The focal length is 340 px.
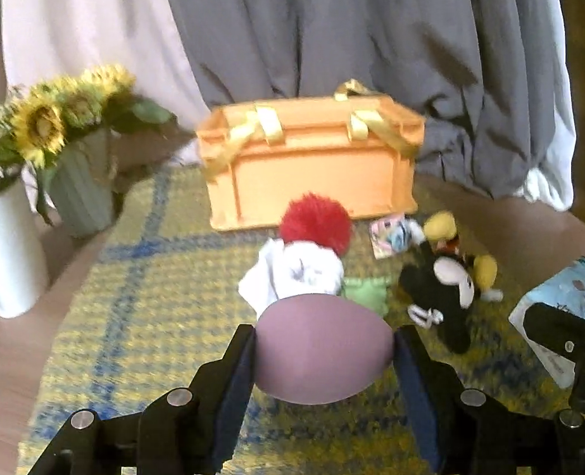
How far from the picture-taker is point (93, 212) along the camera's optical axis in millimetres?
501

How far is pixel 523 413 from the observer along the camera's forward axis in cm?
19.6

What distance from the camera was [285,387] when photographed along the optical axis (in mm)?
107

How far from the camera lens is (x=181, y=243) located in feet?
1.48

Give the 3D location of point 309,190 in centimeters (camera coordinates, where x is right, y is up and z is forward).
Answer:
(2.2, 6.2, 45.1)

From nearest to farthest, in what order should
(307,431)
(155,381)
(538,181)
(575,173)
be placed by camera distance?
(307,431) → (155,381) → (575,173) → (538,181)

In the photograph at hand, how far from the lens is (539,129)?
446mm

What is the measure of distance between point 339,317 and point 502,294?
0.28 metres

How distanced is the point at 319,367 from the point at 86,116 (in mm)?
445

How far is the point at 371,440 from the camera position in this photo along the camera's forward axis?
0.20 metres

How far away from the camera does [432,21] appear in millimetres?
448

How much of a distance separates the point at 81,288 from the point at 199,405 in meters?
0.39

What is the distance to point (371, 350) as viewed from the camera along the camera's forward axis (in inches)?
4.28

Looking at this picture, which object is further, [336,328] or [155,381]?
[155,381]

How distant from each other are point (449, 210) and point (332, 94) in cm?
28.3

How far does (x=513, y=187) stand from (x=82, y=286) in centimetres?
68.1

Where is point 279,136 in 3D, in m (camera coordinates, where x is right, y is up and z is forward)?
(-0.016, 0.119, 0.393)

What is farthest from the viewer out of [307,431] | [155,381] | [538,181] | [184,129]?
[184,129]

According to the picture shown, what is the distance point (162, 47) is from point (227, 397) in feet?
2.19

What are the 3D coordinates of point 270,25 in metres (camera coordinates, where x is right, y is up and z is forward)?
(-0.046, 0.360, 0.508)

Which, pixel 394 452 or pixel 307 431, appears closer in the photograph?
pixel 394 452

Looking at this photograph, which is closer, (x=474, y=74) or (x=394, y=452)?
(x=394, y=452)

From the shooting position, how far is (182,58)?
0.59 meters
